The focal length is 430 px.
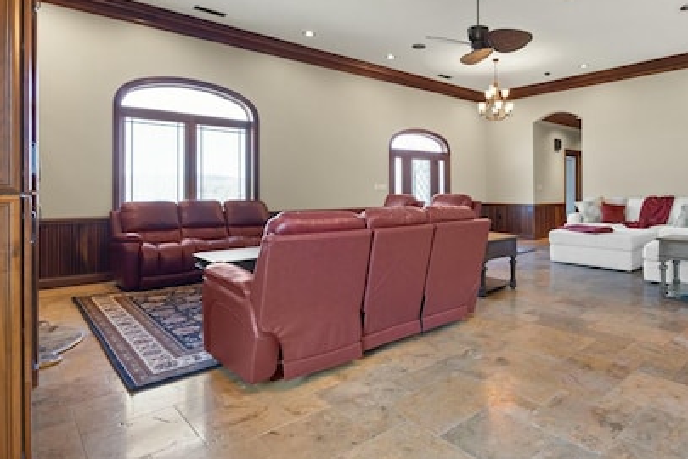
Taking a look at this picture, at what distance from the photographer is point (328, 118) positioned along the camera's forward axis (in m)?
7.30

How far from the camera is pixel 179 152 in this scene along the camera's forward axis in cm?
631

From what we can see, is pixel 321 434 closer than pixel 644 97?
Yes

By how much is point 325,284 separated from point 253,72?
4831 millimetres

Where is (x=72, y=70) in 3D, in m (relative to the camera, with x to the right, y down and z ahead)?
(-3.03, -1.86, 5.46)

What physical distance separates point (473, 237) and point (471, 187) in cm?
631

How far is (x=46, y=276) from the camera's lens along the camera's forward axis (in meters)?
5.58

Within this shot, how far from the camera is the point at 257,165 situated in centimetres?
672

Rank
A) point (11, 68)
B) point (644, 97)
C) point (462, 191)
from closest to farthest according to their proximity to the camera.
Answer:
1. point (11, 68)
2. point (644, 97)
3. point (462, 191)

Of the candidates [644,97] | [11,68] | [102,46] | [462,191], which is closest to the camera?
[11,68]

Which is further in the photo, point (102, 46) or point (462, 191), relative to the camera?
point (462, 191)

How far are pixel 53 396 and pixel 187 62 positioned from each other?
4511mm

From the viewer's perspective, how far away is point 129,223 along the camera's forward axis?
5.64m

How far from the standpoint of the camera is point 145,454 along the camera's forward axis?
2197mm

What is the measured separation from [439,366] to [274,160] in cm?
475

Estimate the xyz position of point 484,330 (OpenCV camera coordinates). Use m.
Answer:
(1.17, 0.81, 3.48)

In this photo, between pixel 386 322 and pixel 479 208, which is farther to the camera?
pixel 479 208

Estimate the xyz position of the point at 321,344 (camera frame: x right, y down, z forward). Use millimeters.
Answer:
(-102, 699, 2855)

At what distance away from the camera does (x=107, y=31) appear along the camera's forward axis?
5.57 meters

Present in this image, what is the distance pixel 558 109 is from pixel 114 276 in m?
7.90

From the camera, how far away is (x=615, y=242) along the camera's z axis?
220 inches

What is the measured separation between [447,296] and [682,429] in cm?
179

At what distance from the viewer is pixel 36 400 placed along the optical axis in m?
2.85
